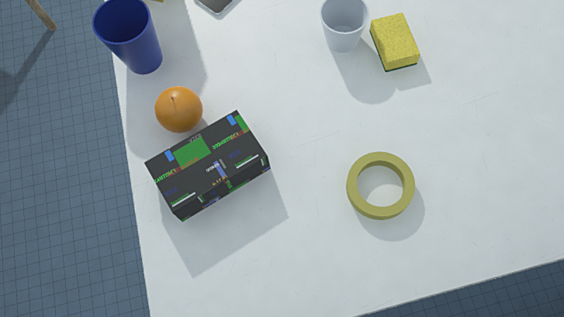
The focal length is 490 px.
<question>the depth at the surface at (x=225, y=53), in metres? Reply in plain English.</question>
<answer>Roughly 0.894 m from the viewpoint.</answer>
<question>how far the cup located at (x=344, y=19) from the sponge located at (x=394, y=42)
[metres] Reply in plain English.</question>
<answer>0.104 m</answer>
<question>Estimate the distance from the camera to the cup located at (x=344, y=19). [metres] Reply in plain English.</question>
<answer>That's 0.884 m.</answer>
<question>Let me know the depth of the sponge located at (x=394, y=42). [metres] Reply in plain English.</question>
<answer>About 0.844 m.</answer>
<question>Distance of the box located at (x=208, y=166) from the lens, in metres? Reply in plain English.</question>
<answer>I'd say 0.755 m.</answer>
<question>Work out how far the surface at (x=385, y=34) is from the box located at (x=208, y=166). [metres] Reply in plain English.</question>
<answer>Roughly 0.382 m.</answer>
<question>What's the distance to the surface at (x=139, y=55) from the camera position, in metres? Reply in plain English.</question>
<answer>I'd say 0.821 m.</answer>
